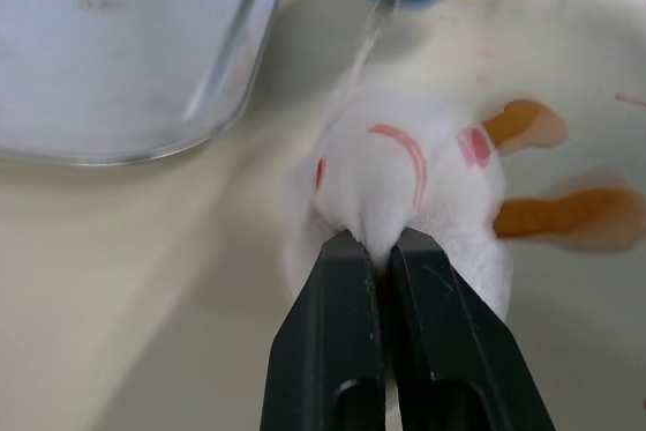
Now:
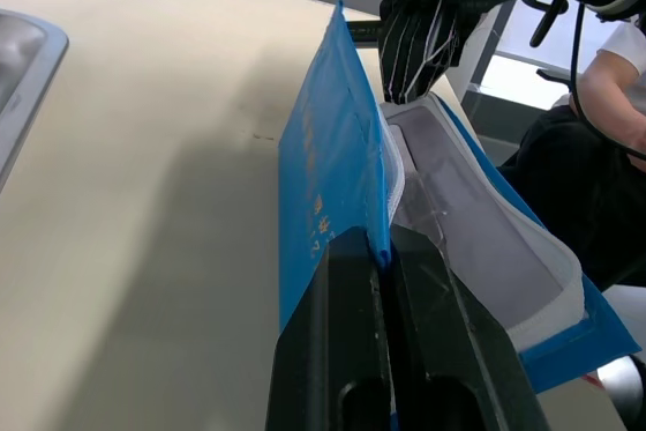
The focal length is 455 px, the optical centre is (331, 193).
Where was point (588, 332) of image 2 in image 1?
out of view
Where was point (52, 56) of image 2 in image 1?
out of view
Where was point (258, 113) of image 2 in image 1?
[444, 3]
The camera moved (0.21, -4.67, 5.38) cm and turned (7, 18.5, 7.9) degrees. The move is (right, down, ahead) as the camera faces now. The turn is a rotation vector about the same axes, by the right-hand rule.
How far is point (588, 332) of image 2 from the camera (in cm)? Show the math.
In image 1: out of view, so can't triangulate
Depth ≈ 10.6 cm
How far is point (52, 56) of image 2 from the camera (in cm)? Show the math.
In image 1: out of view, so can't triangulate
Depth ≈ 24.4 cm
